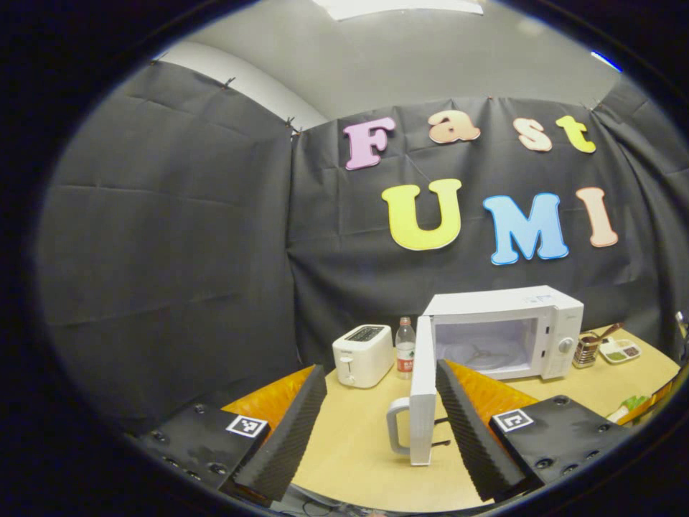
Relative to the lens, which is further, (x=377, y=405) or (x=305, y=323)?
(x=305, y=323)

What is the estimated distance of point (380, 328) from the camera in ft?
2.50

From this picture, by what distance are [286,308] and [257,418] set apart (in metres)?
1.00

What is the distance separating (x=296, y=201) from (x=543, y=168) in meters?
1.25

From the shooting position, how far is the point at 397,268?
94.5 cm

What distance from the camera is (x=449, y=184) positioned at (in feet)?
2.85

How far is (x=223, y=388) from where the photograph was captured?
653mm

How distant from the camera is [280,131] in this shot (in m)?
1.22

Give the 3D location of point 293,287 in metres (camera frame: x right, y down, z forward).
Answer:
(-0.256, 0.160, 1.107)

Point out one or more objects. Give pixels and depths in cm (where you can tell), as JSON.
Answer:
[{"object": "white toaster", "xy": [364, 354], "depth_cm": 60.9}, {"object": "white microwave", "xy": [502, 334]}, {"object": "water bottle", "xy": [405, 348]}]

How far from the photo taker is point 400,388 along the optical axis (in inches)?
22.97

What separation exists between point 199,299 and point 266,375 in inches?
18.31

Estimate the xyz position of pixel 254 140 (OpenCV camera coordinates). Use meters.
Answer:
(-0.513, -0.717, 1.028)

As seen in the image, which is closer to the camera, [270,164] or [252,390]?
[252,390]

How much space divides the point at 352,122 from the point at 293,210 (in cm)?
72.1

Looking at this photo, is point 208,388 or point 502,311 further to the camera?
point 208,388

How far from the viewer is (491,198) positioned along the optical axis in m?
0.79

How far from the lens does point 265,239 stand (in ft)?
3.29
